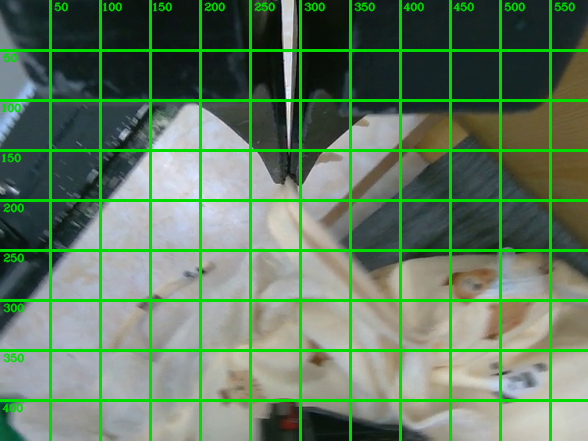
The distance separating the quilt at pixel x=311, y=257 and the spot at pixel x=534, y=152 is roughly 6.3 inches.
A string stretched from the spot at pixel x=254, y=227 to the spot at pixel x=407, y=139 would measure 7.3 inches.
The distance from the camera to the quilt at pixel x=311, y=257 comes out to 5.8 inches.
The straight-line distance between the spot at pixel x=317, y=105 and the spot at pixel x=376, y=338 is 6.9 inches.
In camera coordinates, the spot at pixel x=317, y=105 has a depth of 3.0 inches.
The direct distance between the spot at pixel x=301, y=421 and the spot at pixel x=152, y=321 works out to 11.4 inches.
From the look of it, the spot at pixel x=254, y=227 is 15.0 inches from the camera.
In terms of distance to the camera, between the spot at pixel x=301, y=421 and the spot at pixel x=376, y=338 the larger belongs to the spot at pixel x=376, y=338.
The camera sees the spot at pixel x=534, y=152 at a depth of 8.3 inches.
